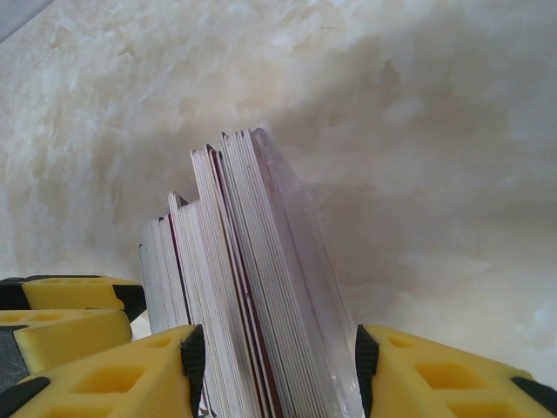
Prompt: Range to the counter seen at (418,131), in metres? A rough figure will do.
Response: 0.15 m

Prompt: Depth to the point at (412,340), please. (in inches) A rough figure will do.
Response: 3 in

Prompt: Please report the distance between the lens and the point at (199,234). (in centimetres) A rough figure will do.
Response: 13 cm

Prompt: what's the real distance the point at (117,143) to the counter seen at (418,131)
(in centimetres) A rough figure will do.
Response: 24 cm

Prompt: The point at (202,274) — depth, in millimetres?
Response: 122 mm

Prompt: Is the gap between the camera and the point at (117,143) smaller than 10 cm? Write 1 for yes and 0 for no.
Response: 0

